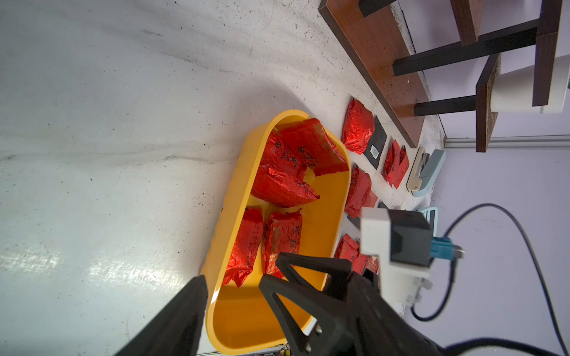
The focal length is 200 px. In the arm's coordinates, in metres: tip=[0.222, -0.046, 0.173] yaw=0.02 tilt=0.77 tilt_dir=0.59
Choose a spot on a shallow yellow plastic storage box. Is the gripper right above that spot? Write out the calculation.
Shallow yellow plastic storage box: at (242, 325)
Spot straight below the gripper: (187, 215)
Offset right in the picture ≈ 0.045 m
Offset up in the picture ≈ -0.121 m
Picture right, in the arm's axes = (cos(yaw), sin(yaw)) = (cos(0.02), sin(0.02)) = (1.000, 0.020)
Picture up, in the arm's axes = (-sin(yaw), cos(yaw)) = (-0.020, 1.000)
Move = offset right × picture right + offset up × picture up = 0.045 × (1.000, 0.020) + (-0.121) × (-0.020, 1.000) = (0.047, -0.120) m
Target = tip + move = (0.222, -0.046) + (0.047, -0.120) = (0.269, -0.166) m
Distance to move = √(0.047² + (-0.120)²) = 0.129 m
Lined up (within 0.02 m)? 0.129 ≥ 0.02, so no
